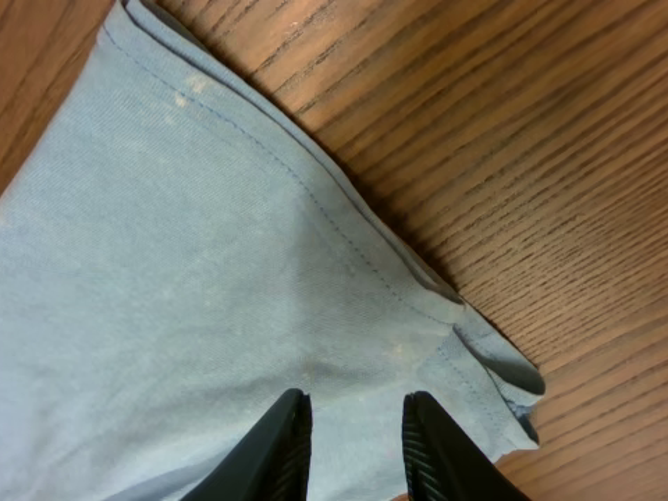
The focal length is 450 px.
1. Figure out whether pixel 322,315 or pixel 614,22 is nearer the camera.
pixel 614,22
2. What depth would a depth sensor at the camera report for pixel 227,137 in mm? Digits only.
145
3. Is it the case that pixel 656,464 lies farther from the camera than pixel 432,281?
Yes
